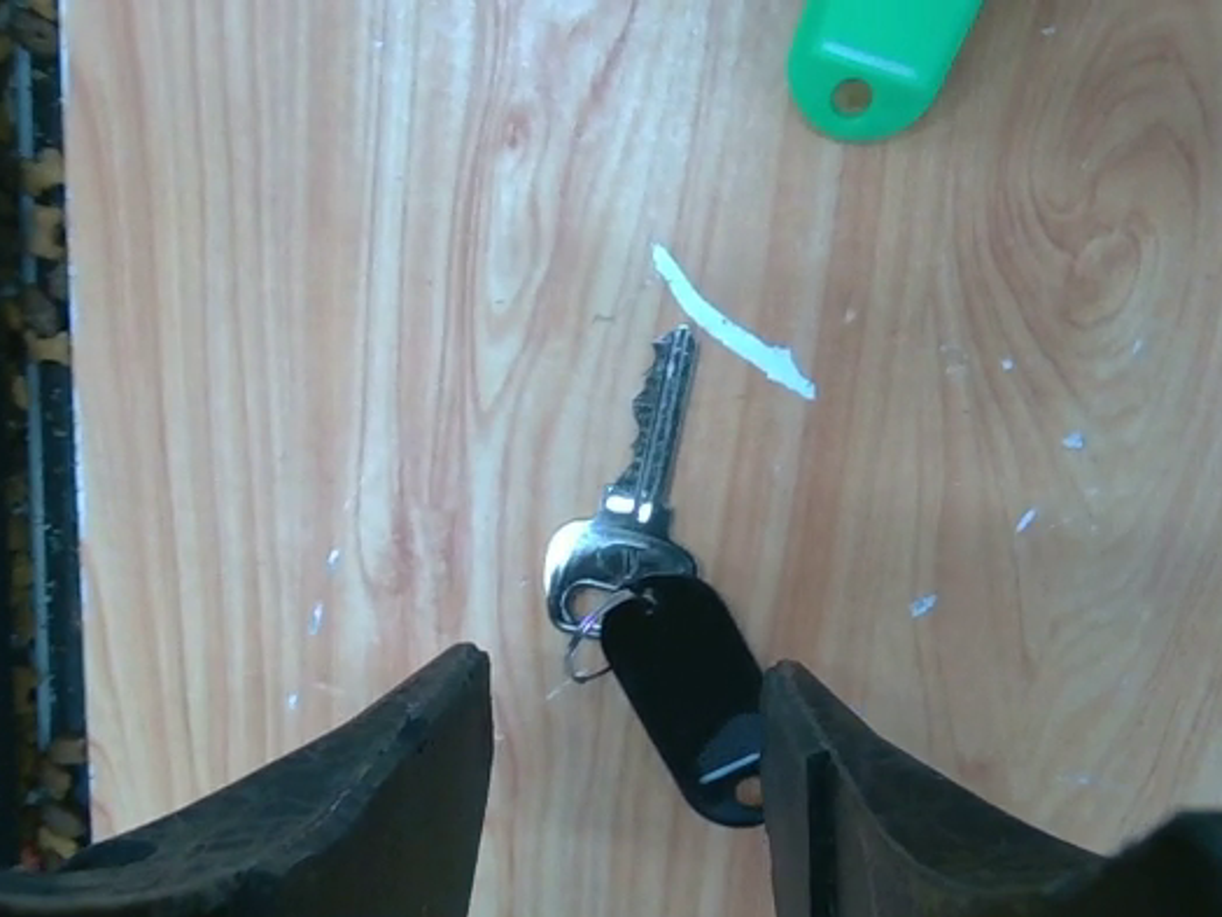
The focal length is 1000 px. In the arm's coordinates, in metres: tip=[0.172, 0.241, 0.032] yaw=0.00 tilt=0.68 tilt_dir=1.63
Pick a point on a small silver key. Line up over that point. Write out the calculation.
Small silver key: pixel (612, 547)
Where the gripper would land: (631, 643)
Gap right in the picture ≈ -0.003 m
Gap up in the picture ≈ 0.016 m
Picture right, in the arm's axes = (cos(yaw), sin(yaw)) = (cos(0.00), sin(0.00)) = (1.000, 0.000)
Picture up, in the arm's axes = (-sin(yaw), cos(yaw)) = (0.000, 1.000)
Move = gap right × picture right + gap up × picture up = -0.003 × (1.000, 0.000) + 0.016 × (0.000, 1.000) = (-0.003, 0.016) m
New position = tip + move = (0.172, 0.241) + (-0.003, 0.016) = (0.169, 0.257) m
Distance to move = √((-0.003)² + 0.016²) = 0.016 m
Lined up before the move (within 0.02 m)? 0.016 < 0.02, so yes
